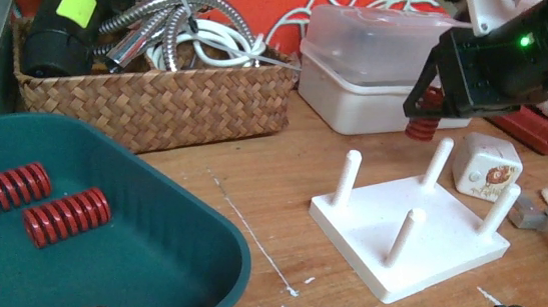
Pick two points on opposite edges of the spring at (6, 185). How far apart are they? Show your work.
Physical span ~ 2.9 cm
Edges: (3, 171), (13, 207)
Span in pixels = sqrt((13 - 3)**2 + (207 - 171)**2) = 37 px
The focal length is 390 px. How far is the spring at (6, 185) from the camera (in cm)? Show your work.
Depth = focal length * physical span / span in pixels = 390 * 2.9 / 37 = 30.6 cm
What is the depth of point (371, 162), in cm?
47.7
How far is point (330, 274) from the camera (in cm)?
31.7
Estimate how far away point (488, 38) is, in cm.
29.9
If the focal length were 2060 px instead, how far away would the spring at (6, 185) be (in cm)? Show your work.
Depth = focal length * physical span / span in pixels = 2060 * 2.9 / 37 = 161.5 cm
